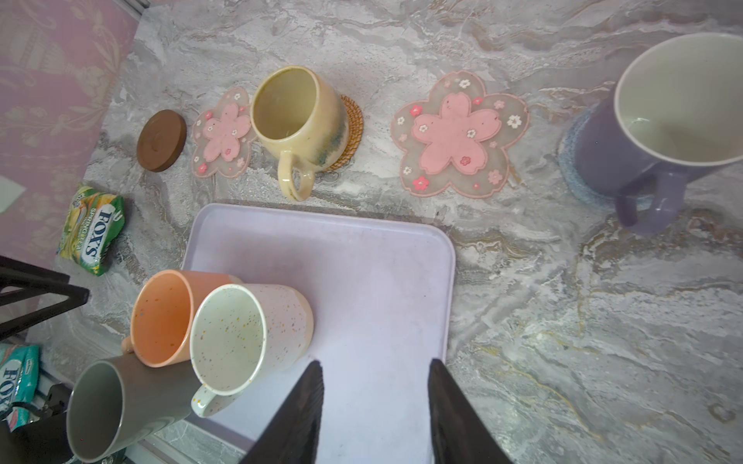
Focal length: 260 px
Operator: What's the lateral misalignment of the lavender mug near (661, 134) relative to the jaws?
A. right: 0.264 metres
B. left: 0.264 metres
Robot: A. right: 0.264 metres
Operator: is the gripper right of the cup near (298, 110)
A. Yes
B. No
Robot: A. Yes
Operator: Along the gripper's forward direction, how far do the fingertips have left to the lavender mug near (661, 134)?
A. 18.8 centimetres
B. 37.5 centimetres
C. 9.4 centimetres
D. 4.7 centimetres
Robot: A. 18.8 centimetres
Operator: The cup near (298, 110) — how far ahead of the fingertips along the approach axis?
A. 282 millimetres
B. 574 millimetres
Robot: A. 282 millimetres
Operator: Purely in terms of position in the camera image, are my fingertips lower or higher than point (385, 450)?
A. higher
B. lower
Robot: A. higher
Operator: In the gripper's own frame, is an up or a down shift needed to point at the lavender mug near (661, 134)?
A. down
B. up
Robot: B. up
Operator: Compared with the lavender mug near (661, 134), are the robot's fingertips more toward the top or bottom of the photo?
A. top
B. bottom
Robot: B. bottom
